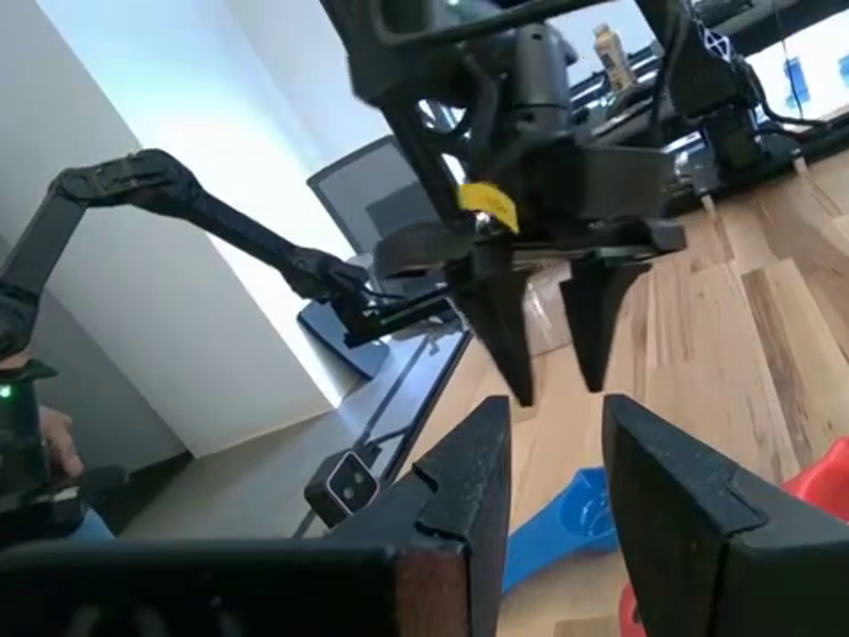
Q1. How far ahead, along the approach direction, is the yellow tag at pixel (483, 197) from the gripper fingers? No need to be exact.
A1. 20 centimetres

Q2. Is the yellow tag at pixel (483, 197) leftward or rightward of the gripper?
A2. Left

